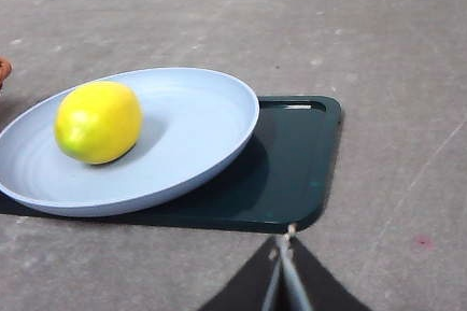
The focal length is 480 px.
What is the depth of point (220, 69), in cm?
50.7
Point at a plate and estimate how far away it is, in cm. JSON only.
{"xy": [200, 112], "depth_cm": 40.7}
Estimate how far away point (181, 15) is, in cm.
66.0
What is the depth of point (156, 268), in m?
0.29
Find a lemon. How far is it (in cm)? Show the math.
Pixel: (97, 126)
Edges: (97, 81), (97, 163)
Span in pixels = 163 - 81 = 82 px
True span ≈ 6.2 cm
Distance from the camera = focal length * true span / span in pixels = 480 * 6.2 / 82 = 36.3 cm
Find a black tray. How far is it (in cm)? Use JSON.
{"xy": [274, 187], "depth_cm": 33.2}
